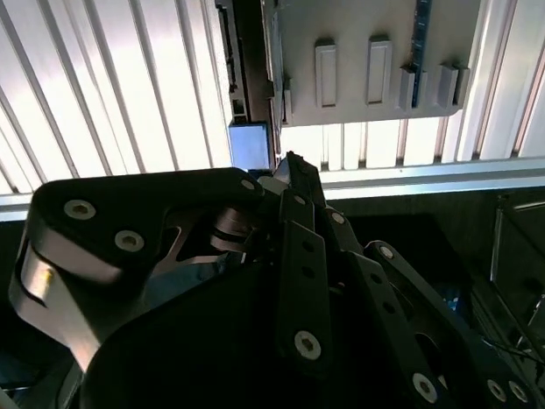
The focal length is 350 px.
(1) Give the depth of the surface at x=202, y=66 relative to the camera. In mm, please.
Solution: around 321 millimeters
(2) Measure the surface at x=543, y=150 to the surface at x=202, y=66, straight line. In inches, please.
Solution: around 14 inches
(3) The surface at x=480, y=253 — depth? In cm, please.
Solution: around 147 centimeters
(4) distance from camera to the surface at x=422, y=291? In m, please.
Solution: around 0.11 meters
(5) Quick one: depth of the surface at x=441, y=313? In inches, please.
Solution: around 4 inches
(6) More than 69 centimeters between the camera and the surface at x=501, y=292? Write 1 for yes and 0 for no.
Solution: 1
